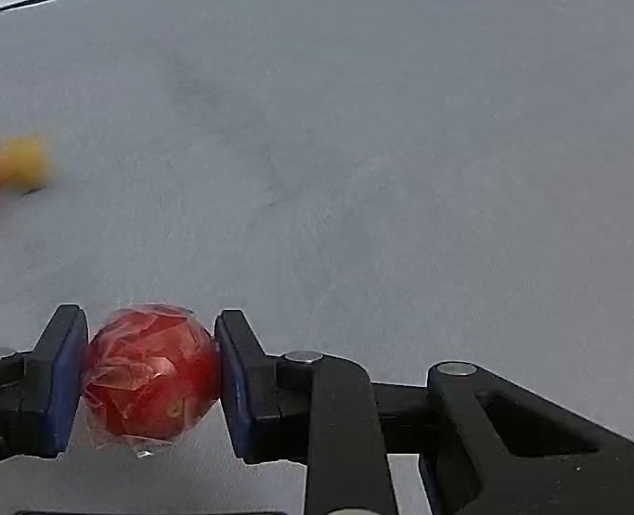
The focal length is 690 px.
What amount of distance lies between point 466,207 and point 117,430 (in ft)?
0.657

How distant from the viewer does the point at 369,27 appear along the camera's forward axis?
37.1 centimetres

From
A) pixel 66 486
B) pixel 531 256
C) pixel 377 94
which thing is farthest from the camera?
pixel 377 94

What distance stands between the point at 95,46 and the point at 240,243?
0.522 feet

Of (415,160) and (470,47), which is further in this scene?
(470,47)

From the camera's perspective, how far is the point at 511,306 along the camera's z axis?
257 millimetres

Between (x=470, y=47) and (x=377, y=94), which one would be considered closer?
(x=377, y=94)

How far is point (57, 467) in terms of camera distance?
0.206 metres

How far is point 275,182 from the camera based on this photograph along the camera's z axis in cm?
29.2

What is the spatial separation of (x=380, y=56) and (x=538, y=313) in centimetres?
16.6

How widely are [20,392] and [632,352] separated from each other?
22.4cm

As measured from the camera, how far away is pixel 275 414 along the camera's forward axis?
3.99 inches

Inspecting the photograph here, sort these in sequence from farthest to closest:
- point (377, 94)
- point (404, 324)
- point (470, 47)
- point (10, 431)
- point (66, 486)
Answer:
point (470, 47) > point (377, 94) > point (404, 324) > point (66, 486) > point (10, 431)

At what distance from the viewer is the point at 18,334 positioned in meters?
0.237

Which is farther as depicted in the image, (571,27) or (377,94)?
(571,27)

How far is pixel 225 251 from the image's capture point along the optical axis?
266mm

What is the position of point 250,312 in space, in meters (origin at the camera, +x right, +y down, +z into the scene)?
(-0.024, 0.020, 0.250)

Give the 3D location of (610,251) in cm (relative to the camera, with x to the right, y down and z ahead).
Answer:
(12.5, 0.1, 27.6)

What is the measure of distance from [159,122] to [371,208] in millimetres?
108

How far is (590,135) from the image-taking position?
1.058 ft

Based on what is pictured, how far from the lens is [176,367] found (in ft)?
0.401

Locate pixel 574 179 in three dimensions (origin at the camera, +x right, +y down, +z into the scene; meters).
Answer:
(0.119, -0.032, 0.302)

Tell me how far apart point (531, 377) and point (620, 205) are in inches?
4.05
